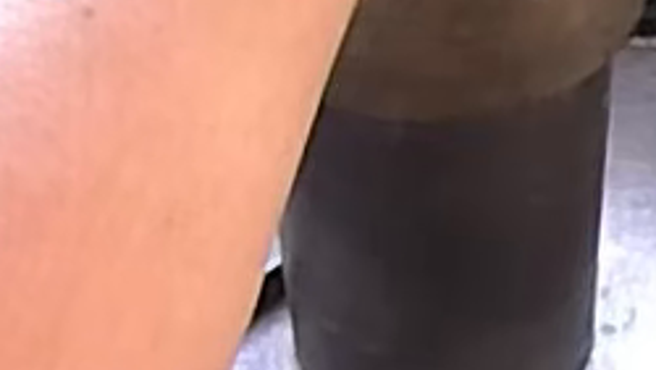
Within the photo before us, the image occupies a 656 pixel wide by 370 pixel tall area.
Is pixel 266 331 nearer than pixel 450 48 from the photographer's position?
No

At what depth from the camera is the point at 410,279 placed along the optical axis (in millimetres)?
552

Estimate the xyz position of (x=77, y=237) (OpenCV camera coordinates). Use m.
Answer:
(-0.041, 0.009, 0.248)

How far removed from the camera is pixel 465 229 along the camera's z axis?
1.749 ft

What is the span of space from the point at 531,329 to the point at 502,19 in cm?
16.3

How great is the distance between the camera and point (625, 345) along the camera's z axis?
25.59 inches

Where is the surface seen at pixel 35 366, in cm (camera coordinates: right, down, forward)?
(-4.6, 2.8, 23.7)

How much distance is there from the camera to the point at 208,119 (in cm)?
27.4

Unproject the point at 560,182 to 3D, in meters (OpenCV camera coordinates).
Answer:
(0.083, -0.001, 0.543)

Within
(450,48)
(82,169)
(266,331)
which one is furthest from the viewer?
(266,331)

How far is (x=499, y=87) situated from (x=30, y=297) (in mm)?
270

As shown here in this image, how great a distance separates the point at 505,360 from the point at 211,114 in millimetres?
338

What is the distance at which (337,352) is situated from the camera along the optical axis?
23.97 inches

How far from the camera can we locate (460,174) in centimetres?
51.1

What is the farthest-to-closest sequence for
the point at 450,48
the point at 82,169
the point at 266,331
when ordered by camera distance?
1. the point at 266,331
2. the point at 450,48
3. the point at 82,169

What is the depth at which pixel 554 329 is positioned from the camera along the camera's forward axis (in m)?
0.600

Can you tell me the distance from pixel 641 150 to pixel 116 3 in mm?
504

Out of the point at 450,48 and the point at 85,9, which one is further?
the point at 450,48

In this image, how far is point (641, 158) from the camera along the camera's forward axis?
29.05 inches

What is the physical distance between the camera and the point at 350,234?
545 millimetres

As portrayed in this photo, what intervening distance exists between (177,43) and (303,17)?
1.26 inches

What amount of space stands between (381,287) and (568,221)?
7.4cm
